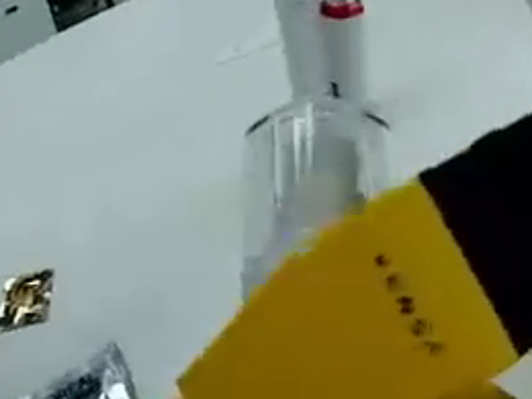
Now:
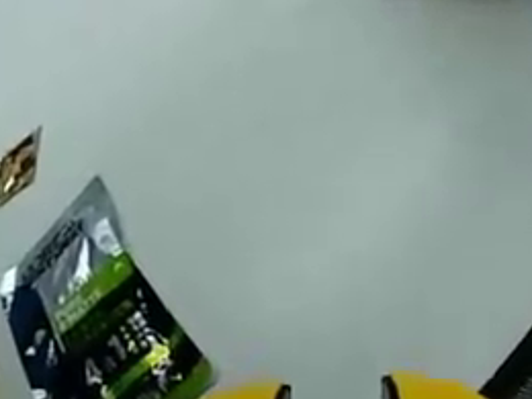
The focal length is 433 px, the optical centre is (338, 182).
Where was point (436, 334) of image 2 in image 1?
out of view
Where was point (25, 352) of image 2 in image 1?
out of view
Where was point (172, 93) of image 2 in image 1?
[186, 284]
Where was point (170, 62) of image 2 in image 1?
[185, 250]
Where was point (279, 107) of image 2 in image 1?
hidden
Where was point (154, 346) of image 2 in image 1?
out of view
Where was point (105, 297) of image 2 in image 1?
out of view
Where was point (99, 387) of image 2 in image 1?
out of view
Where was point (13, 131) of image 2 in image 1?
[24, 258]
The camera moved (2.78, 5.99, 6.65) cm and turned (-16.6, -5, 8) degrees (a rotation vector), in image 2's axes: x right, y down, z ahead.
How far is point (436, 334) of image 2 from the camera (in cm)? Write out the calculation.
In image 1: out of view, so can't triangulate
Estimated depth ≈ 16.7 cm
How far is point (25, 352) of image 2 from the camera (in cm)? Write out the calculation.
In image 1: out of view, so can't triangulate
Estimated depth ≈ 20.2 cm
